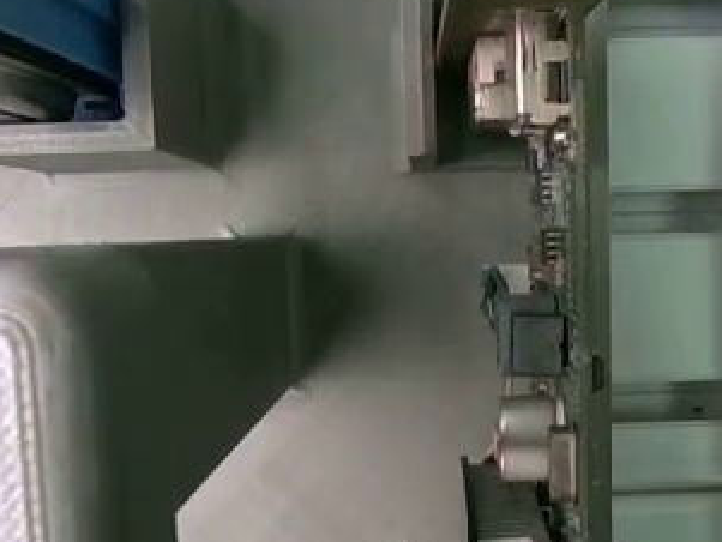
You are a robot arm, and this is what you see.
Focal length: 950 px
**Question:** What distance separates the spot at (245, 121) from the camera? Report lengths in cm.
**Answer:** Around 19.2 cm.

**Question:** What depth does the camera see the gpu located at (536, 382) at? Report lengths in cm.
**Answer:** Roughly 12.3 cm.

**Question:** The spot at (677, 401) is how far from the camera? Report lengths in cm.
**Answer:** Approximately 19.3 cm.

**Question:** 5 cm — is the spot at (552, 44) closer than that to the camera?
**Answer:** nope

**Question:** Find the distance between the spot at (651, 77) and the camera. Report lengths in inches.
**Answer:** About 7.5 in.

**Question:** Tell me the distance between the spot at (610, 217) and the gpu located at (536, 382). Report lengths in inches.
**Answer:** They're about 3.1 in apart.

